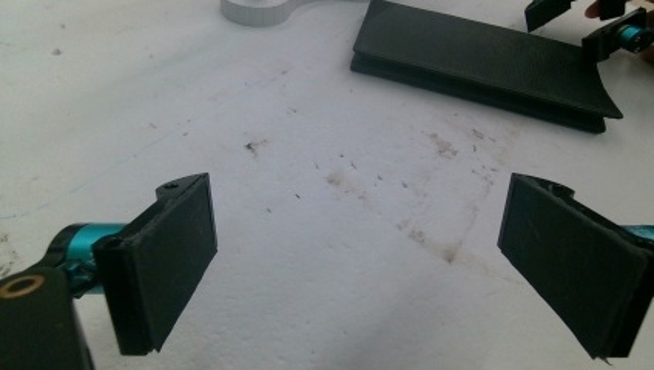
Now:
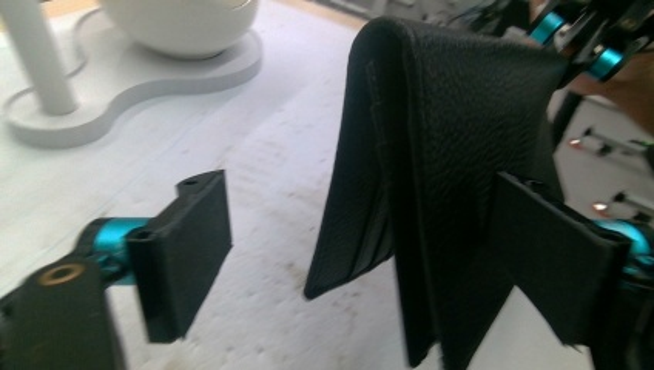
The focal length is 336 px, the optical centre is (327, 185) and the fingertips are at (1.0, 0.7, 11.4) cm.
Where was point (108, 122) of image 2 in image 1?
[288, 12]
